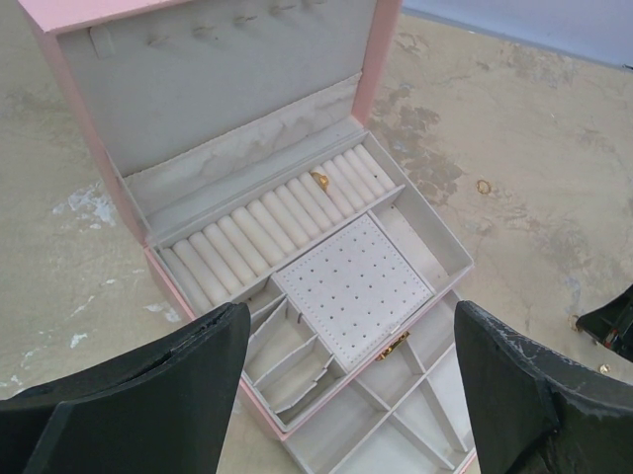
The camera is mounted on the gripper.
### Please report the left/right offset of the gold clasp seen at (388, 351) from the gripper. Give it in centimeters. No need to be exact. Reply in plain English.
The sideways correction needed to align the end effector with the gold clasp seen at (388, 351) is 2 centimeters to the right.

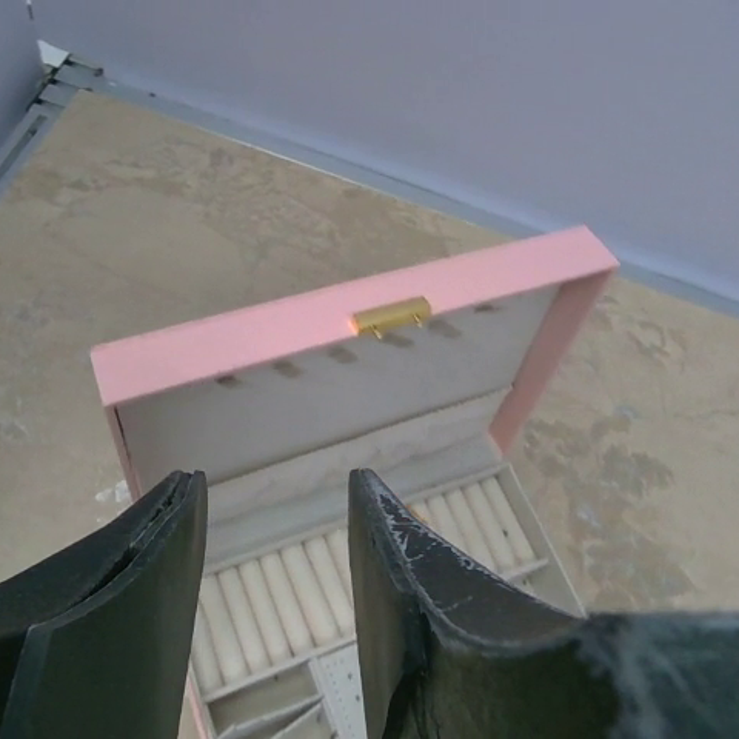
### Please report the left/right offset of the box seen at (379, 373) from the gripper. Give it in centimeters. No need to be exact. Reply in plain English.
The sideways correction needed to align the end effector with the box seen at (379, 373) is 4 centimeters to the right.

